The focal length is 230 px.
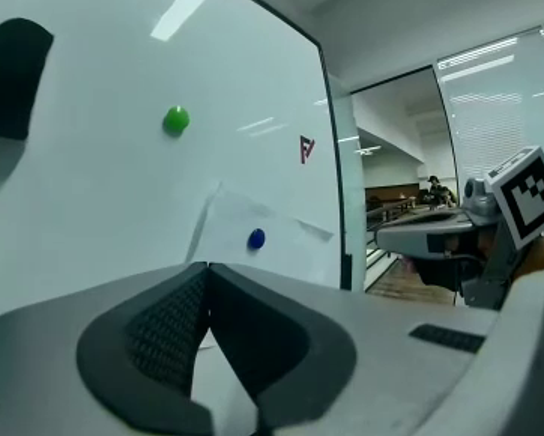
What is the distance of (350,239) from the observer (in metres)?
2.23

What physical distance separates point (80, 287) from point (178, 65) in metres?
0.28

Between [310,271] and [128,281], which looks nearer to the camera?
[128,281]

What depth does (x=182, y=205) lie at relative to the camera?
0.832 feet

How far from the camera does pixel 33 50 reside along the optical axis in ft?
0.28

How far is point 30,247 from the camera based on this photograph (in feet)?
0.44

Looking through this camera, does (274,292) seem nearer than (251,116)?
Yes

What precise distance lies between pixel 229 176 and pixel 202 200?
56 millimetres

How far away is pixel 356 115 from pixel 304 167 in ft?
9.04

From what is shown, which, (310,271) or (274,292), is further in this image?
(310,271)

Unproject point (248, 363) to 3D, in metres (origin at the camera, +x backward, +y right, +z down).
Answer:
(-0.093, -0.007, 0.061)

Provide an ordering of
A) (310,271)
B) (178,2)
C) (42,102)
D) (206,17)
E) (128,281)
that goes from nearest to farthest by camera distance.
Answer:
(128,281) < (42,102) < (178,2) < (206,17) < (310,271)

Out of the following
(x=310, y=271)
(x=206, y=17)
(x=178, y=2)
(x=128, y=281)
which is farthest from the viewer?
(x=310, y=271)

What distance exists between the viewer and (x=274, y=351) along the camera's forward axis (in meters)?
0.08

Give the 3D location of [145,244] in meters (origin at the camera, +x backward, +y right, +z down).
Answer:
(-0.222, -0.132, 0.034)

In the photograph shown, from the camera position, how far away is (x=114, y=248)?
197mm

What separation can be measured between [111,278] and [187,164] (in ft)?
0.50

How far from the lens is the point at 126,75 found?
0.18m

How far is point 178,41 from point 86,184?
0.22m

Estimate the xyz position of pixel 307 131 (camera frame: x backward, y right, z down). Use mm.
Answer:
(-463, 80, -177)

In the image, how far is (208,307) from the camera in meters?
0.11

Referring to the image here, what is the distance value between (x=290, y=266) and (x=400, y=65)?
2.63 metres

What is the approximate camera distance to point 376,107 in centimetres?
278.3
